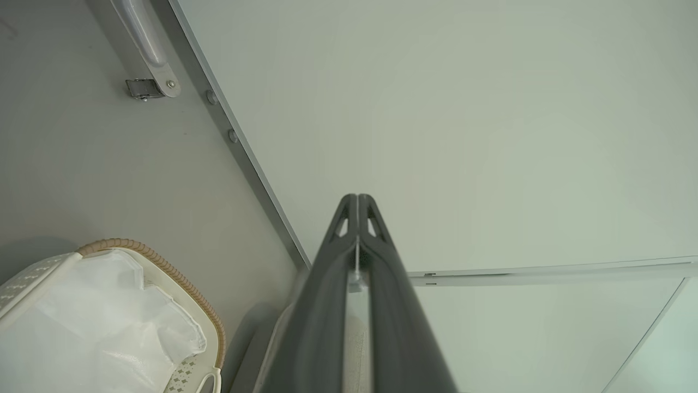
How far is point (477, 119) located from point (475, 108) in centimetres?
2.5

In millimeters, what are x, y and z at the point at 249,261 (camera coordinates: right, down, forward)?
(-291, 216, 749)

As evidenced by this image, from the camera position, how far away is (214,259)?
63.0 centimetres

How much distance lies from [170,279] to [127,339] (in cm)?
11.9

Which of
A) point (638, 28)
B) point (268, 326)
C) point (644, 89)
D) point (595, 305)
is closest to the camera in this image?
point (638, 28)

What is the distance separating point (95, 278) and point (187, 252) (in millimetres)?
239

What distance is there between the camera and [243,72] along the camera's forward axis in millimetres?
575

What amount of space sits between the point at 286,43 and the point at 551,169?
0.617m

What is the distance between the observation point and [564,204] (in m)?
0.609

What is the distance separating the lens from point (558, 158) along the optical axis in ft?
1.803

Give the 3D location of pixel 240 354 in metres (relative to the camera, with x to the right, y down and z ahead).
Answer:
(-0.286, 0.435, 0.666)

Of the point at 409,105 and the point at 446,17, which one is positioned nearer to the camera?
the point at 446,17

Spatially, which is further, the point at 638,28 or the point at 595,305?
the point at 595,305

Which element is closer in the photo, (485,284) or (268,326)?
(268,326)

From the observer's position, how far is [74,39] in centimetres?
39.9

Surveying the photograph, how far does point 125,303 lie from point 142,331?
2.50 inches

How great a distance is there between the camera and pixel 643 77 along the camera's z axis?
43.0 cm

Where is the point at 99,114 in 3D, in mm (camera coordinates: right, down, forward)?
(-429, -120, 429)

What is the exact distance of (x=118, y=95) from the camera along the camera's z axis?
46.2cm

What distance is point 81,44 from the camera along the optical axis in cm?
40.9

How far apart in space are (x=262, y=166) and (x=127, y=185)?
30.9 centimetres

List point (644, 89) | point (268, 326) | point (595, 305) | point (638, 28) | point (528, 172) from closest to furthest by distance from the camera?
point (638, 28)
point (644, 89)
point (528, 172)
point (268, 326)
point (595, 305)

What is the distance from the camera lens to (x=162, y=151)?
0.535m
